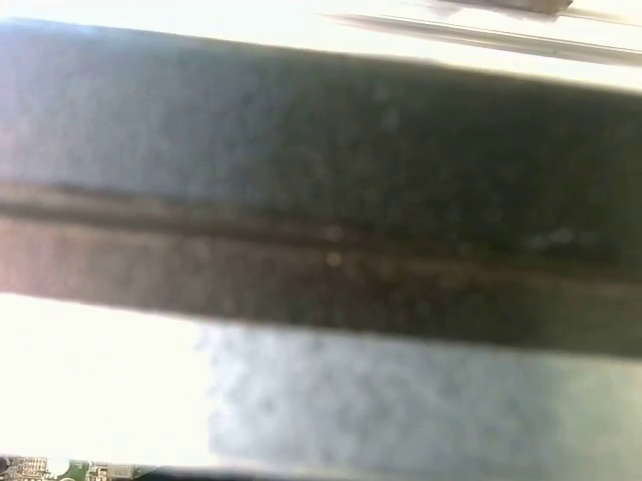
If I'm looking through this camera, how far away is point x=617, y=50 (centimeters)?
20.5 centimeters
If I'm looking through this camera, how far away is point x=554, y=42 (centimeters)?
20.3 centimeters
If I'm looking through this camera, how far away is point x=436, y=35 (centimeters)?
20.1 centimeters
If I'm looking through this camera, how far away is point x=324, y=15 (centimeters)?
19.9 centimeters
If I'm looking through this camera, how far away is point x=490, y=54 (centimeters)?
20.2 centimeters
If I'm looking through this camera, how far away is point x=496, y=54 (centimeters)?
20.3 centimeters
